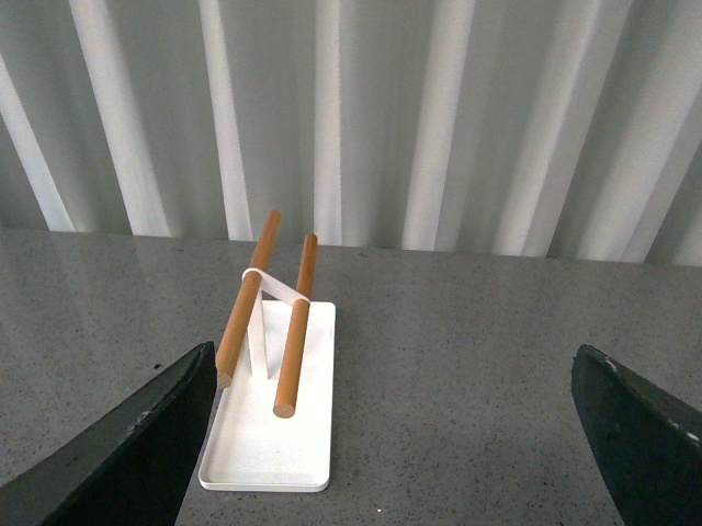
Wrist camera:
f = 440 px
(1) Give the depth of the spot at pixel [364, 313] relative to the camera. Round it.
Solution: 56 cm
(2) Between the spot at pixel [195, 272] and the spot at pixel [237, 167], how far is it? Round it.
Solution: 16 cm
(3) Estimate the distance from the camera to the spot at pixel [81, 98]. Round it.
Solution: 62 cm
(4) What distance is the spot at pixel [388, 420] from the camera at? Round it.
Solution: 42 cm
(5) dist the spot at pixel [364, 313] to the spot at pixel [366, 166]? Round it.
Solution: 23 cm
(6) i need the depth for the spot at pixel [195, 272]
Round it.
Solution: 62 cm
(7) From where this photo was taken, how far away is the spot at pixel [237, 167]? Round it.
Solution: 63 cm
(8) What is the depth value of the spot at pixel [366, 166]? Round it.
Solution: 65 cm
